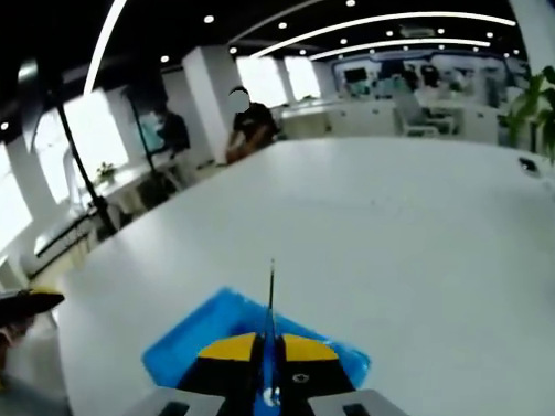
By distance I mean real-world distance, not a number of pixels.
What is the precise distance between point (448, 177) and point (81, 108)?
4.685 meters

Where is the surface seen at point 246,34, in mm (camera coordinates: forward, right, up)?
(3628, -550, 3413)

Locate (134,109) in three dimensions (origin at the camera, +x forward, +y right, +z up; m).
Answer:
(1.506, -1.137, 0.815)

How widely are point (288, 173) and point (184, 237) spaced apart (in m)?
0.361

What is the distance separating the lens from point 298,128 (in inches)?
134.98

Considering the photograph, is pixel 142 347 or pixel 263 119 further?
pixel 263 119

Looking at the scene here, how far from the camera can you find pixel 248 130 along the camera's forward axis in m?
2.322

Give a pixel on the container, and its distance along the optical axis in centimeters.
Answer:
(181, 349), 19.2 centimeters

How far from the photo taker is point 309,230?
398 mm

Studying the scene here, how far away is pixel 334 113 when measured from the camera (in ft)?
8.451

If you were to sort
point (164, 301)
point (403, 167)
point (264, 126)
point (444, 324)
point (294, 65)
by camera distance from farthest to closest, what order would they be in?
point (294, 65) > point (264, 126) > point (403, 167) > point (164, 301) > point (444, 324)

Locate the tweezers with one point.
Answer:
[270, 302]

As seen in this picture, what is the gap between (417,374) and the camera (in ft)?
0.453

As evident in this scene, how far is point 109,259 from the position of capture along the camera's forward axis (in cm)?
48.5

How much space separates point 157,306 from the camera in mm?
302

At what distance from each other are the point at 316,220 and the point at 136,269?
14.94 inches

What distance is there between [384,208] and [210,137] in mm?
4328

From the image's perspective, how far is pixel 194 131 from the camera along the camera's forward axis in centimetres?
436.9

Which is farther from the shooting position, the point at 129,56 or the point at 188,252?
the point at 129,56
